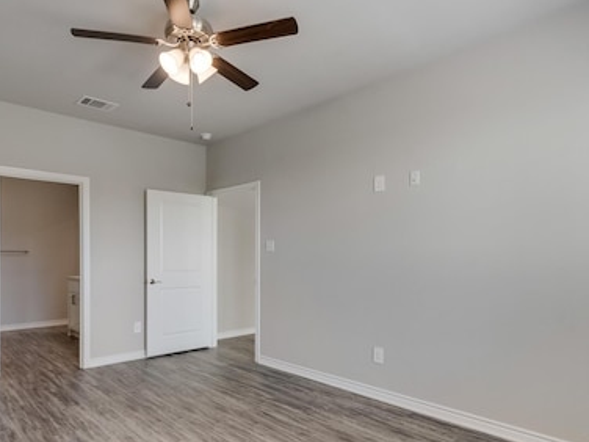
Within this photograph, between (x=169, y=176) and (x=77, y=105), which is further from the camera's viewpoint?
(x=169, y=176)

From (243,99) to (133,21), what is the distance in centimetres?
150

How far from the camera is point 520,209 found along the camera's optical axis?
9.89 feet

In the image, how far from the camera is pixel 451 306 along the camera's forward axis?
3259 millimetres

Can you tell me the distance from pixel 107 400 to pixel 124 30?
293 cm

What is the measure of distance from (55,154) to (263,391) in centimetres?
327

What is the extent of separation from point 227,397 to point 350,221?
1960 mm

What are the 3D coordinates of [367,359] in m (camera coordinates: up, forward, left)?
(-1.27, 3.70, -0.63)

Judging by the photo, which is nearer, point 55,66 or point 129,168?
point 55,66

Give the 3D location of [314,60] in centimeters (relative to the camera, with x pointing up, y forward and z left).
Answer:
(123, 330, -12)

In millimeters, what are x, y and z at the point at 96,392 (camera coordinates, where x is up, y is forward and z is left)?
(-1583, 3398, 1834)

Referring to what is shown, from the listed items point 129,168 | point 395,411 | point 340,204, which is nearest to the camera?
point 395,411

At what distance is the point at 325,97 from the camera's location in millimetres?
4071

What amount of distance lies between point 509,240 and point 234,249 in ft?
12.8

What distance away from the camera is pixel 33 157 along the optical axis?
155 inches

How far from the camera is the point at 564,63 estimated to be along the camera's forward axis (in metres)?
2.92

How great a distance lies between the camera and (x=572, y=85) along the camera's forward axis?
289cm

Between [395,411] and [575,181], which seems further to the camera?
[395,411]

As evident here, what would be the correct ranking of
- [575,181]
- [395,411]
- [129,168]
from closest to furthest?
[575,181] < [395,411] < [129,168]

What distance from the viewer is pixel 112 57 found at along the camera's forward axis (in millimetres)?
3004

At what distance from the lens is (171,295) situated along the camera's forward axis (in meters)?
4.88

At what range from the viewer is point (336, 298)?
157 inches

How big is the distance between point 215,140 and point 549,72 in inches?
141
